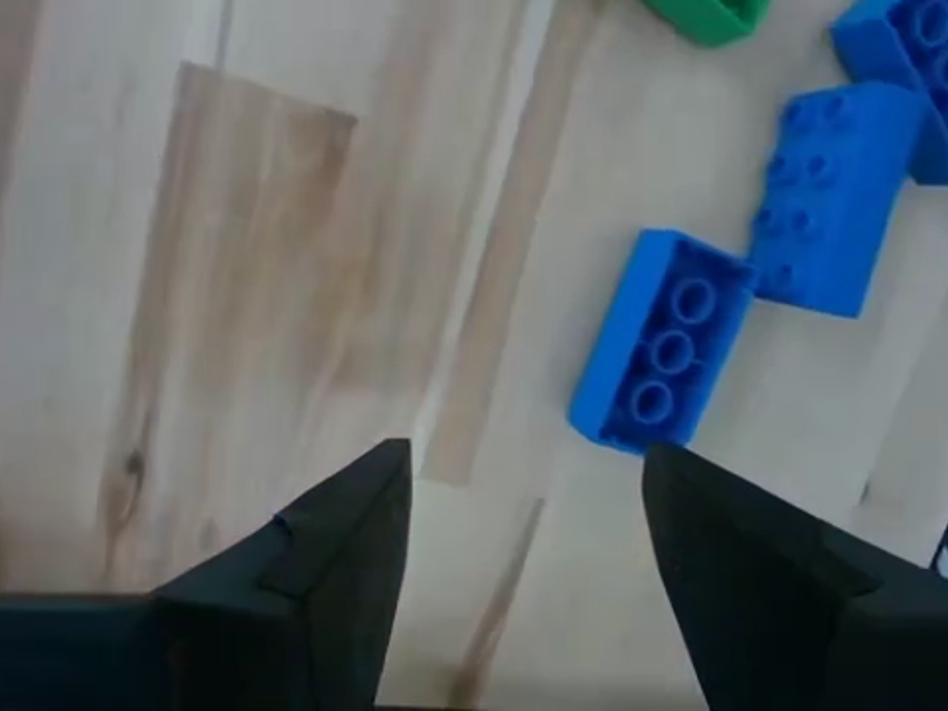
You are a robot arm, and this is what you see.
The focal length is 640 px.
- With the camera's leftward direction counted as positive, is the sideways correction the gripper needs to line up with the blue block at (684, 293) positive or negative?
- negative
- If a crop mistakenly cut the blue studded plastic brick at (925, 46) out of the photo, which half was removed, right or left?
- right
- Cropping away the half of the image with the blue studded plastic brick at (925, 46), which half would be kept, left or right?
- left
